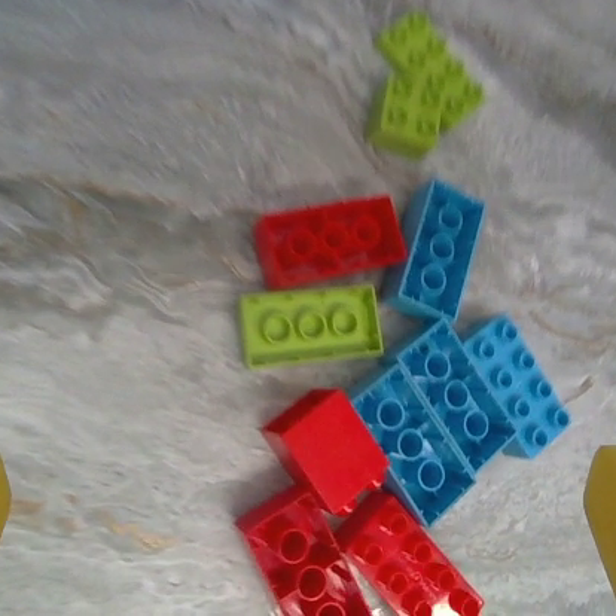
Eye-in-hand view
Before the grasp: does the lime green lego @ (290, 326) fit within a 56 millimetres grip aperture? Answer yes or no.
yes
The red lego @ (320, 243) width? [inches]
1.3
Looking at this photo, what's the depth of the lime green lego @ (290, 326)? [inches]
10.1
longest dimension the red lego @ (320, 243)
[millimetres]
67
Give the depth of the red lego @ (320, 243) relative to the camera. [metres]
0.261
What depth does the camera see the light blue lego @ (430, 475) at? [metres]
0.259
